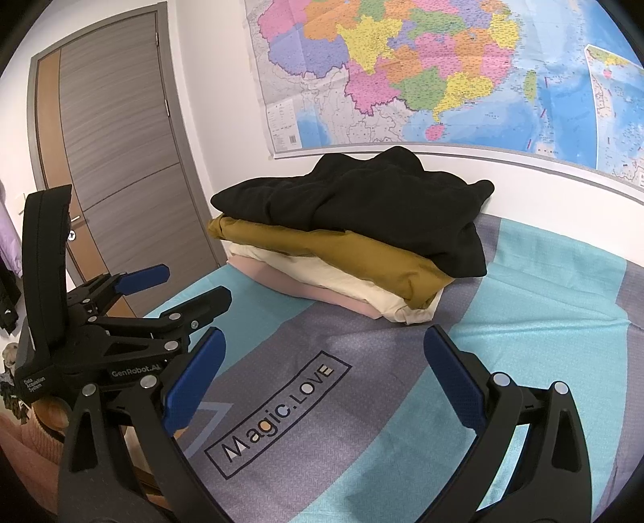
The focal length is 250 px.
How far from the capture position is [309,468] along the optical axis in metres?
0.14

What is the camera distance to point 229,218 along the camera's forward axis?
412mm

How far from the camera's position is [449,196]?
0.24 metres

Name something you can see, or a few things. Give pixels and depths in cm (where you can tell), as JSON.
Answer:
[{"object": "sheet", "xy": [523, 302], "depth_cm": 21.6}, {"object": "full door", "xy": [121, 161], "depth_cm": 82.9}, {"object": "map", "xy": [443, 68], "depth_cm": 25.3}, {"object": "pink sleeve", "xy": [24, 439]}]

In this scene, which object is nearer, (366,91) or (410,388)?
(410,388)

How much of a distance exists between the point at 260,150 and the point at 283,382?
67.9 cm

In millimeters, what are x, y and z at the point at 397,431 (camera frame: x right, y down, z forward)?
(56, 132, 151)

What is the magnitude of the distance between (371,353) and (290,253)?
0.15 m

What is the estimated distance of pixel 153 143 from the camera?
91.8cm

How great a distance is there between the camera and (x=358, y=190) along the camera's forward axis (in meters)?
0.25

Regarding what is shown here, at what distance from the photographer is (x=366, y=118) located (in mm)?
400

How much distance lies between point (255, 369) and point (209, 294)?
0.13 meters

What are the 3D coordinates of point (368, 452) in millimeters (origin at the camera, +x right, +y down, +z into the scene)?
(33, 144, 141)

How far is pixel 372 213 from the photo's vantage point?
0.23 m

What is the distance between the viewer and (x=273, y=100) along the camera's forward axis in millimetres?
549

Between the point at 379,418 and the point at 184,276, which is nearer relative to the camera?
the point at 379,418

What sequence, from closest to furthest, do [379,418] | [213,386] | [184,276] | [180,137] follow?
[379,418] → [213,386] → [180,137] → [184,276]

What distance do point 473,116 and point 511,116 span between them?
0.196ft
